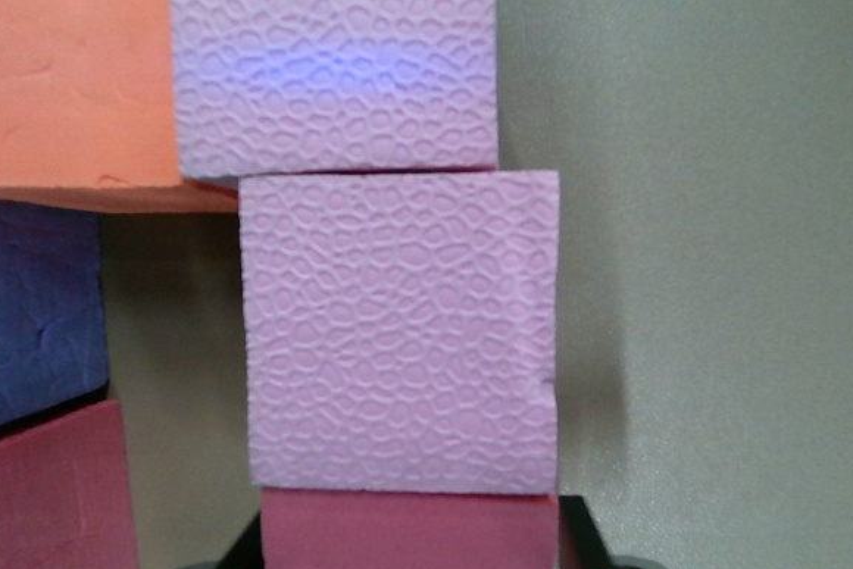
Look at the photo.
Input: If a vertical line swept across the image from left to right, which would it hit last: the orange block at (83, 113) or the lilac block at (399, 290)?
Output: the lilac block
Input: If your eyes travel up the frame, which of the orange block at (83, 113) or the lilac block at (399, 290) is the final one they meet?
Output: the orange block
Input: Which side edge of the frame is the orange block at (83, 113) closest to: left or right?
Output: left
